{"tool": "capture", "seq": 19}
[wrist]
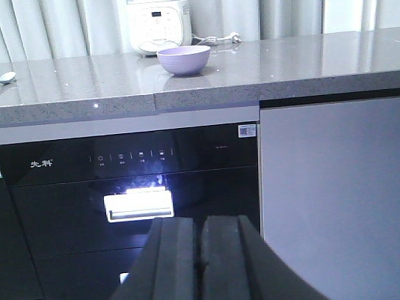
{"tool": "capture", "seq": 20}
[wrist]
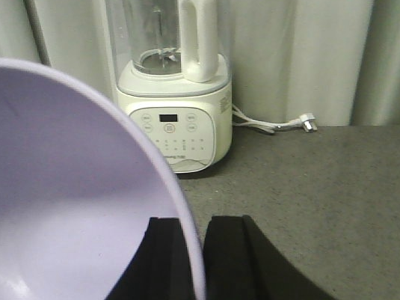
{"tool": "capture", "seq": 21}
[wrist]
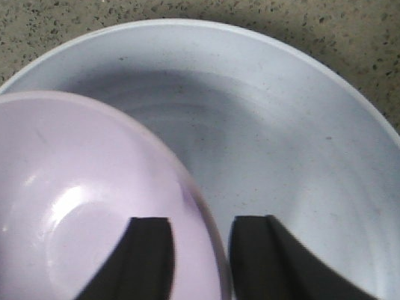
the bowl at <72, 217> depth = 18.2 centimetres
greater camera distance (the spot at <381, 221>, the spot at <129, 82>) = the spot at <129, 82>
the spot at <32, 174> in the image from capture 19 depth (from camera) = 87.3 centimetres
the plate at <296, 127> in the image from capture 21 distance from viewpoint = 17.1 centimetres
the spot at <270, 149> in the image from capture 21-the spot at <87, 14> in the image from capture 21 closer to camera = the spot at <270, 149> in the image from capture 21
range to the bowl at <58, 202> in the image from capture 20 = 17.1 centimetres
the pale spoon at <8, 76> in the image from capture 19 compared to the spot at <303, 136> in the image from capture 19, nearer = the spot at <303, 136> in the image from capture 19
